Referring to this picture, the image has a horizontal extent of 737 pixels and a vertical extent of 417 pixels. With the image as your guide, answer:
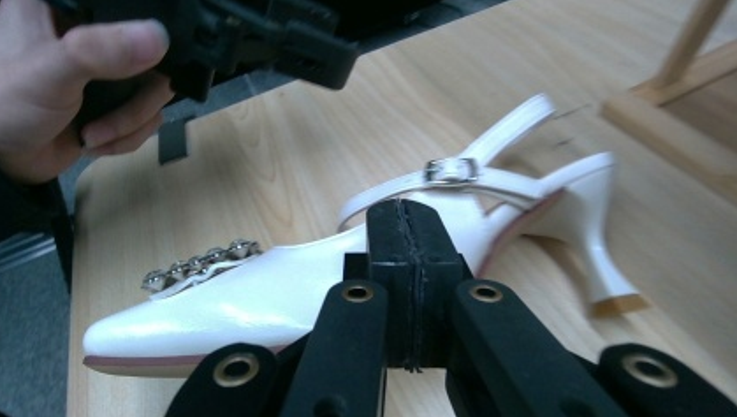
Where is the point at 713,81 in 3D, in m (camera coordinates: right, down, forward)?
(0.217, -0.080, 0.240)

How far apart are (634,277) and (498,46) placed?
207 millimetres

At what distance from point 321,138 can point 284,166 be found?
3.3 centimetres

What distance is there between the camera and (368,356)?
2.20 inches

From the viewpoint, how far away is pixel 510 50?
29.9 centimetres

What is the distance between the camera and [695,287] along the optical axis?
0.560 ft

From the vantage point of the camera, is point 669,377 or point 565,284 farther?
point 565,284

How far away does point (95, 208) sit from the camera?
0.252m

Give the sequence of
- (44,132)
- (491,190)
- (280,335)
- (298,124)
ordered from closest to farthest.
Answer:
1. (280,335)
2. (491,190)
3. (44,132)
4. (298,124)

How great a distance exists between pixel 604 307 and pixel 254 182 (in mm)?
205

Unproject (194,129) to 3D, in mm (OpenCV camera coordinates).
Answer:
(-133, -61, 291)

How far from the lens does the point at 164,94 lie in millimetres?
183

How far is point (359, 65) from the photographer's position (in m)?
0.313

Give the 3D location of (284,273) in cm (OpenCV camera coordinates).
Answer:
(-2.7, 2.1, 12.2)

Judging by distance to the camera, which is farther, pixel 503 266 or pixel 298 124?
pixel 298 124

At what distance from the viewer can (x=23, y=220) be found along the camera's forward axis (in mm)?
188

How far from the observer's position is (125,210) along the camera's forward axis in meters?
0.247

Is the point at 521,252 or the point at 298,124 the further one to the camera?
the point at 298,124

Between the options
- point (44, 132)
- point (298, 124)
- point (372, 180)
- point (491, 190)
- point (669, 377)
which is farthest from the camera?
point (298, 124)

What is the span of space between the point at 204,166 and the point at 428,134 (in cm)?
15.4

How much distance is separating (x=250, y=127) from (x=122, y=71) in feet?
0.448

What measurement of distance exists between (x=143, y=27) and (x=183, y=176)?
0.133 m

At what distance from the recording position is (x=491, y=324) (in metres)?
0.063
